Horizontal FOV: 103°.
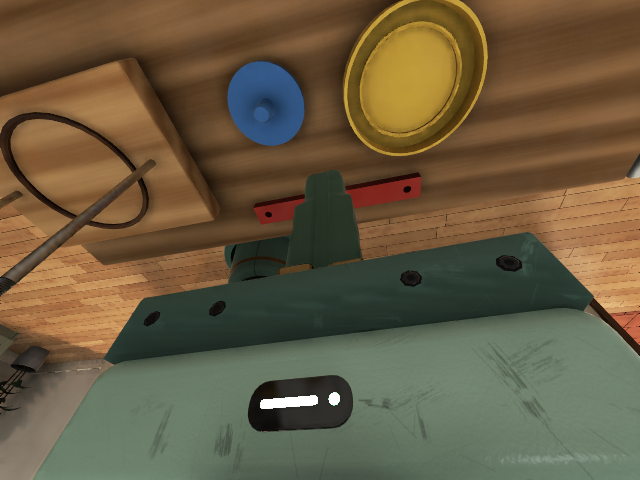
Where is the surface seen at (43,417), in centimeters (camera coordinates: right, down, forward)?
(-237.5, 152.4, 217.3)

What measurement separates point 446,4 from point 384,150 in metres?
0.126

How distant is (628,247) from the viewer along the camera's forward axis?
1.433 meters

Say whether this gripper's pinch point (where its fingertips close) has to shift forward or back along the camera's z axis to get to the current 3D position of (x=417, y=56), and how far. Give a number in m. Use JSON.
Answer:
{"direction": "forward", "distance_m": 0.092}

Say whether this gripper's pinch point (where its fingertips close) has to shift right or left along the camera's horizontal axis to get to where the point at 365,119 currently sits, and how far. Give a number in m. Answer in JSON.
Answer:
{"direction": "right", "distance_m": 0.046}

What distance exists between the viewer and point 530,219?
4.323 ft

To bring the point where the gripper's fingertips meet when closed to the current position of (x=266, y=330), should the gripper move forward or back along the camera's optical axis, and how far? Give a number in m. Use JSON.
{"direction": "back", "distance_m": 0.091}

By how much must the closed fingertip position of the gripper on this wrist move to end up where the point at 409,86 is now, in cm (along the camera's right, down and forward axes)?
(8.7, -12.5, 10.8)

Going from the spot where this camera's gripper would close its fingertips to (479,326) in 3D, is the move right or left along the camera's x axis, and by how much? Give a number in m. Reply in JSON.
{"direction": "right", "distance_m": 0.026}

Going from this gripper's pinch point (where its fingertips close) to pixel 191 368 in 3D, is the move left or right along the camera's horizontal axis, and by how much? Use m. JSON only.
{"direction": "left", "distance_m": 0.032}

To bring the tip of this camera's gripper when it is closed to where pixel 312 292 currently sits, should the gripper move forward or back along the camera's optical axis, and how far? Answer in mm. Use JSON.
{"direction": "back", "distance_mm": 86}

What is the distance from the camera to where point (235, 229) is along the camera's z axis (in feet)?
1.281

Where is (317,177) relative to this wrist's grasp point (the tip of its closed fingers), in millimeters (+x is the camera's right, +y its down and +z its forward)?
(-5, -3, -10)

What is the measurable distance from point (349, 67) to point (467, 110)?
0.418ft

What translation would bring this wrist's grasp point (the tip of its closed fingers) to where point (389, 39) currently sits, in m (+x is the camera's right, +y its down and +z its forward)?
(0.060, -0.153, 0.083)

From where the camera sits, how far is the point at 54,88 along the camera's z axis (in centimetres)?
23.8

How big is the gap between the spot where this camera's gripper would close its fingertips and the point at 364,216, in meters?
0.229

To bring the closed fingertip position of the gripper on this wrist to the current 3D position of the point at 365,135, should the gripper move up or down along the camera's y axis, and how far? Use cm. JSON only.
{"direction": "up", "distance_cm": 8.8}

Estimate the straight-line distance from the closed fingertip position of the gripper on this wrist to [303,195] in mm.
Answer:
199
